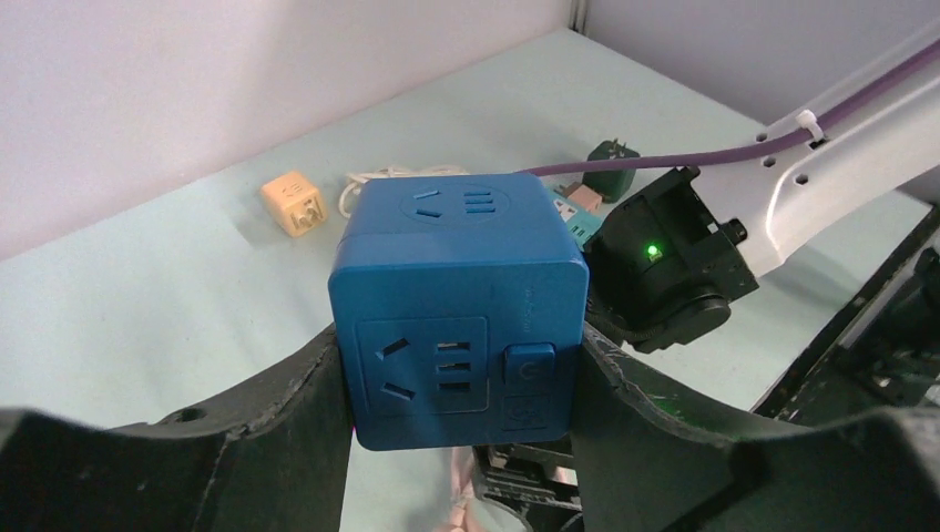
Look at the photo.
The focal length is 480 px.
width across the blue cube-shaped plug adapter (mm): 57
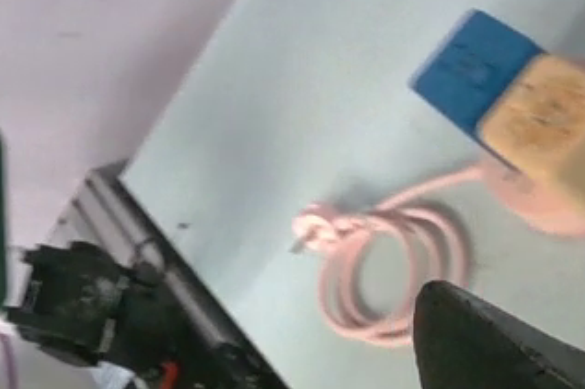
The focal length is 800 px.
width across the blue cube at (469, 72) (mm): 57
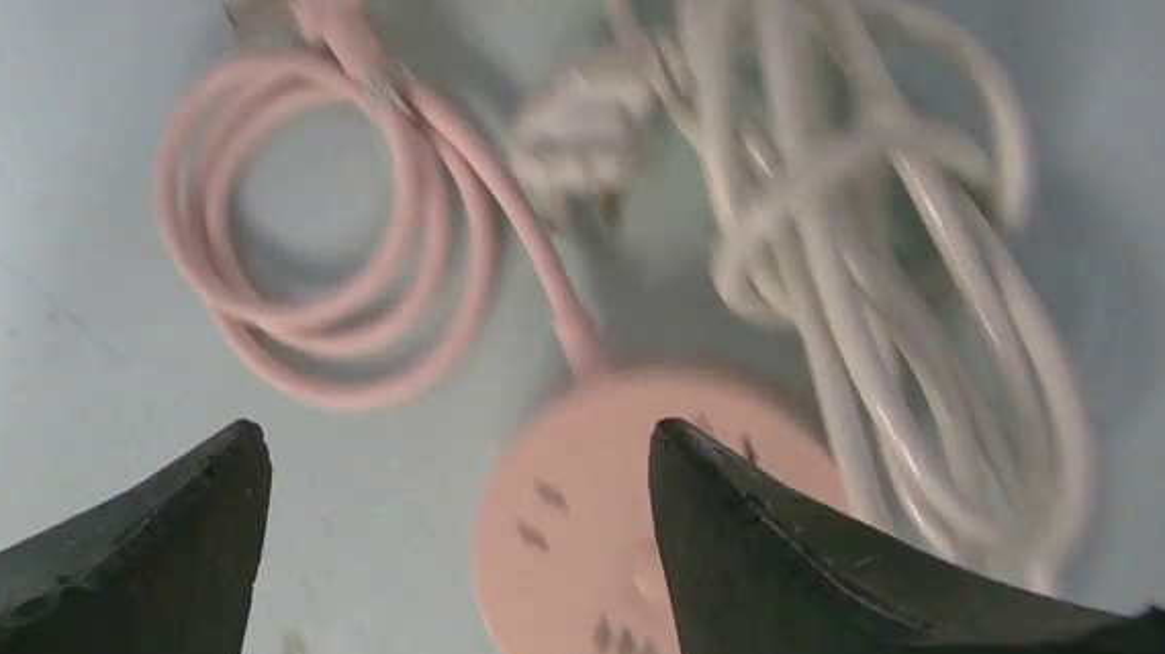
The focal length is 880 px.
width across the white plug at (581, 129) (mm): 37
